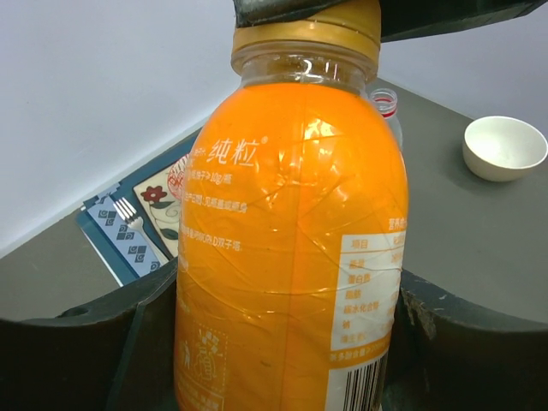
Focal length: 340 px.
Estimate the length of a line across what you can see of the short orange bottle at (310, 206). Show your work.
Actual size ≈ 5.7 cm
Edge pixels: (182, 201), (407, 210)
Size in pixels = √((407 − 182)² + (210 − 201)²) = 225 px
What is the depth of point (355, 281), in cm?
7.5
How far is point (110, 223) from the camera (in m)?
0.58
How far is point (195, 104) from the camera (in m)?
0.72
